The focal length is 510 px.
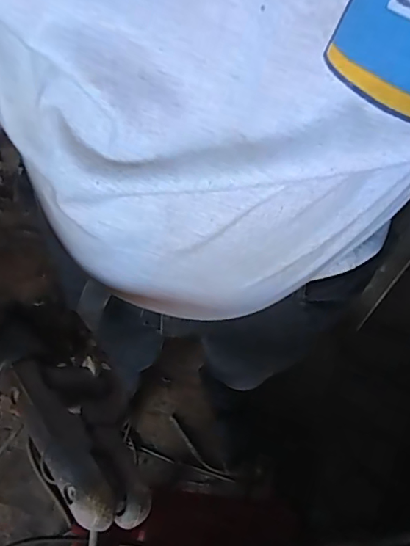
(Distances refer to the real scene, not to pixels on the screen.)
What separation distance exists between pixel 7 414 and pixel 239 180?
112.2cm

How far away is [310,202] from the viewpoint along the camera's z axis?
26.2cm

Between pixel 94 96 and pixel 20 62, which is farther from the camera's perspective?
pixel 20 62

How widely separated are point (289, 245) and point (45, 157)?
13.5cm

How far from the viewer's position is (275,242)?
0.917ft

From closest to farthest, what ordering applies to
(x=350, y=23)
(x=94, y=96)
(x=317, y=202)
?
(x=350, y=23) → (x=94, y=96) → (x=317, y=202)

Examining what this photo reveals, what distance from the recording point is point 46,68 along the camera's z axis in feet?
0.873

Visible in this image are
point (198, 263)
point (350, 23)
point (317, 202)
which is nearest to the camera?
point (350, 23)

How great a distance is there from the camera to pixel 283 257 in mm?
291

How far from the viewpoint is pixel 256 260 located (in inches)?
11.36

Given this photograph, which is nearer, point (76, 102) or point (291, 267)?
point (76, 102)

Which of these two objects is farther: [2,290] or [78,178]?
[2,290]

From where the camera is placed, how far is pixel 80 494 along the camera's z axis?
8.95 inches

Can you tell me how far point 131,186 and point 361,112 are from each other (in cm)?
10.4

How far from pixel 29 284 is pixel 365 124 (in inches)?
8.20

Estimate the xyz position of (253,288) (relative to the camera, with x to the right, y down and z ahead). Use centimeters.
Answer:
(3.0, 1.1, 31.5)

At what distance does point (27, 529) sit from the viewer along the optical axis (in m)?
1.068

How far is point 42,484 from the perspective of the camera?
3.704ft

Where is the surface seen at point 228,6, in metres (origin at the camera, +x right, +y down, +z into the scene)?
(0.009, -0.098, 0.207)

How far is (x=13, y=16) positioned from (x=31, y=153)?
6.3 cm

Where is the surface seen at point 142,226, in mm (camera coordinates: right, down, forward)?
(-33, -23, 276)

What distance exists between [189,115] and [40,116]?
83 mm

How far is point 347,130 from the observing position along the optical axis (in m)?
0.212
